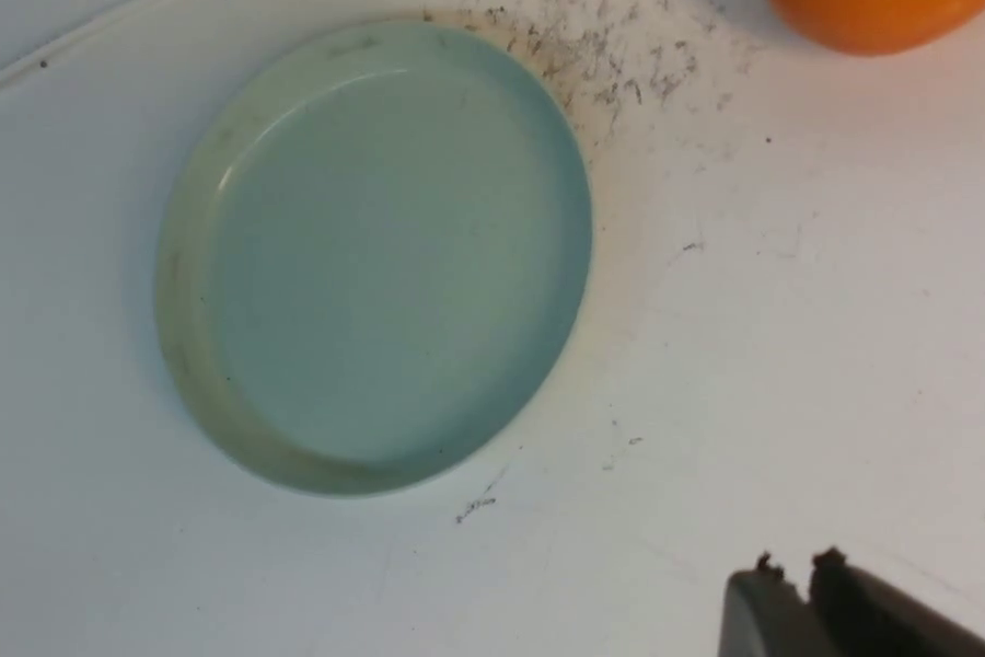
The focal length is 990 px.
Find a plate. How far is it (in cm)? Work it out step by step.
Location: (371, 257)
Endpoints: (223, 449), (524, 67)
Apparent size = √((524 - 223)² + (449 - 67)²) = 486 px
Real size ≈ 19.0 cm
Distance from the camera = focal length × real size / apparent size = 990 × 19.0 / 486 = 38.7 cm
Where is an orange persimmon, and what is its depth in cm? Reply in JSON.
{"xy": [872, 25], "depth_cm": 30.5}
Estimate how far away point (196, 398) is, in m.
0.414
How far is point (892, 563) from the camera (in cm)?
31.1
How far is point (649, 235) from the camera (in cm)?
36.0
